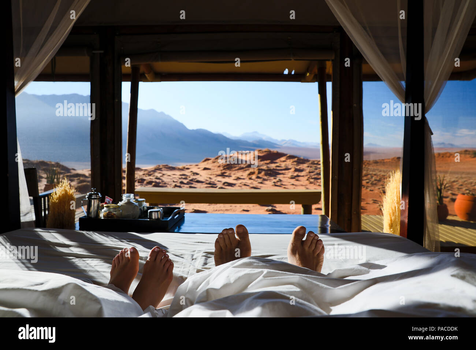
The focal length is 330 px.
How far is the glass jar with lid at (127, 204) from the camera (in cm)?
226.2
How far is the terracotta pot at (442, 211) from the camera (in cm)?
330.3
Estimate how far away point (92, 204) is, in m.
2.270
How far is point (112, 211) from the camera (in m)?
2.215
